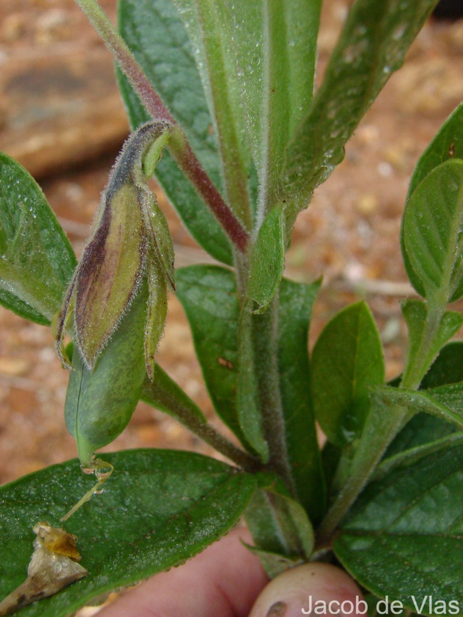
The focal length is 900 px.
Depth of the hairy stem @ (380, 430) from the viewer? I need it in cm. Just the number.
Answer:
13.7
